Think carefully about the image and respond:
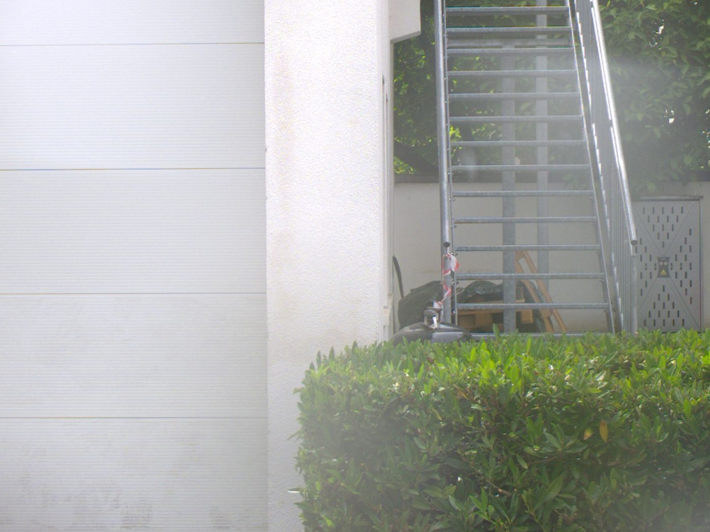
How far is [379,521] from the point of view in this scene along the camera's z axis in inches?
240

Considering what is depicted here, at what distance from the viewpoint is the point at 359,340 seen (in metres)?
7.77

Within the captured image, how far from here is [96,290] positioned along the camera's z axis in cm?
852

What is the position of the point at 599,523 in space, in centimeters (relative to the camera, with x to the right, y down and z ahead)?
(81, 85, 580)

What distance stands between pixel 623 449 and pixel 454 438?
0.55 metres

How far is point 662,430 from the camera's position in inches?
229

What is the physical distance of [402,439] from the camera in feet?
19.3

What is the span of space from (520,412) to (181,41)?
136 inches

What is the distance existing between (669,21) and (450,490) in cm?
1327

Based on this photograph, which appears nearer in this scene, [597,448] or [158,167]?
[597,448]

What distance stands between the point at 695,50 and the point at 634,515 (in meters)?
13.5

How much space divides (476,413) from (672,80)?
1306cm

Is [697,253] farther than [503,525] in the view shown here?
Yes

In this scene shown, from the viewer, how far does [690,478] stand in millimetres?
5736

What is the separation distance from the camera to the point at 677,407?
19.0ft

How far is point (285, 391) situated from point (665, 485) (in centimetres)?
246

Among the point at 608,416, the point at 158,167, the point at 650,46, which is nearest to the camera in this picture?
the point at 608,416

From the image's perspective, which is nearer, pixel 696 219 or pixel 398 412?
pixel 398 412

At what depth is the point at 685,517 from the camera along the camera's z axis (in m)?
5.95

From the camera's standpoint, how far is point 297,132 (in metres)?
7.75

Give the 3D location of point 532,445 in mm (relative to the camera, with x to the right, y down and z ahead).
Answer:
(596, 599, 5854)

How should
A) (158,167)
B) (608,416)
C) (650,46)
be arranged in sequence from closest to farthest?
1. (608,416)
2. (158,167)
3. (650,46)

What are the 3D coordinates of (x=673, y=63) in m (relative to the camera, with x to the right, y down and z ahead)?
(3.32, -2.10, 18.13)
